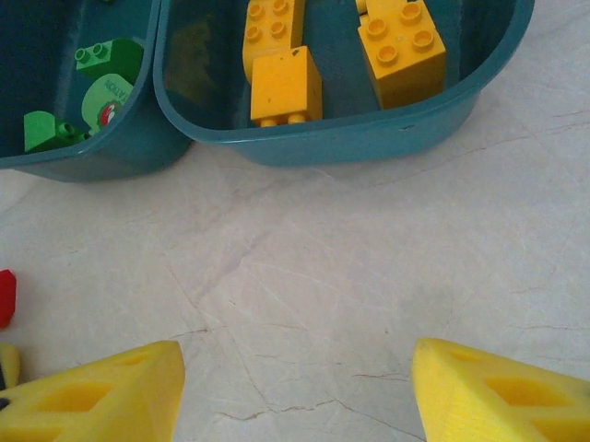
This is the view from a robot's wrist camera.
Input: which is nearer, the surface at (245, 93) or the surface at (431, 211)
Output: surface at (431, 211)
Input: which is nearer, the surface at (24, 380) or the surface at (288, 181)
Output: surface at (288, 181)
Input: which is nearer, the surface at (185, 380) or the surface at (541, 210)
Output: surface at (541, 210)
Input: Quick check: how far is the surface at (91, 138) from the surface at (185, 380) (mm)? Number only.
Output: 143
